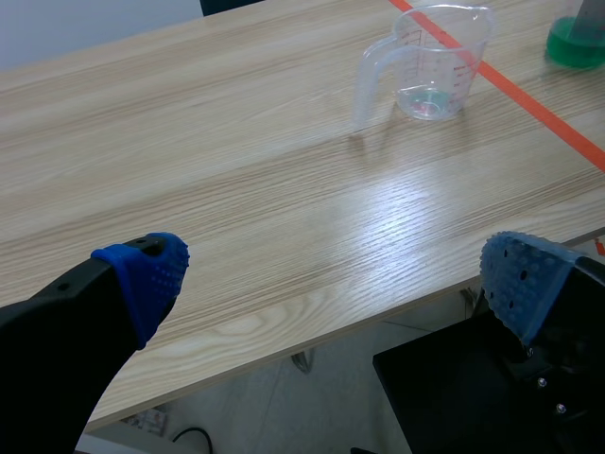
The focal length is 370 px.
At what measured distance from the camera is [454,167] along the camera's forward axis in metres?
0.357

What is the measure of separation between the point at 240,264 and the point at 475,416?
33.0 centimetres

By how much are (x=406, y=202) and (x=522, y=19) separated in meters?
0.372

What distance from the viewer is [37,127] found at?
47.6 centimetres

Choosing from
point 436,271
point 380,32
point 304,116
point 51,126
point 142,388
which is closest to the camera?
point 142,388

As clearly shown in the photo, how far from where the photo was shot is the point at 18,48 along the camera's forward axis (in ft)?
2.002

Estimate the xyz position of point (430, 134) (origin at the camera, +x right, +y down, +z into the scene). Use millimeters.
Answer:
(131, -105, 388)

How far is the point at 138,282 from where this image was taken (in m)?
0.091

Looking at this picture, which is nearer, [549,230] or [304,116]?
[549,230]

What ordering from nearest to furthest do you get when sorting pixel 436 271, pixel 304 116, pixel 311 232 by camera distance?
pixel 436 271 → pixel 311 232 → pixel 304 116

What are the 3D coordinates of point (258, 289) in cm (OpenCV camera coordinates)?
(-3.8, 4.5, 30.4)

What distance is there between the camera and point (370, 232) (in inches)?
12.79

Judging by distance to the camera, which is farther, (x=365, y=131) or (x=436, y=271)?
(x=365, y=131)

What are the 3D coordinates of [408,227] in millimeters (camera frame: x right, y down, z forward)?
(90, -6, 323)

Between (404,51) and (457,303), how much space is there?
820mm

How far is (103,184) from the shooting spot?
398 millimetres

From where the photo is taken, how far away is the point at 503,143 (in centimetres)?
36.9

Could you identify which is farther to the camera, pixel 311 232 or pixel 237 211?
pixel 237 211

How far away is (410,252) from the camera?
30.8 cm

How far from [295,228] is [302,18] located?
408mm

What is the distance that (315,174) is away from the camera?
1.224ft

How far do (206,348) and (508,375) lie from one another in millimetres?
366

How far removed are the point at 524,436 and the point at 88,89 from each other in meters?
0.703
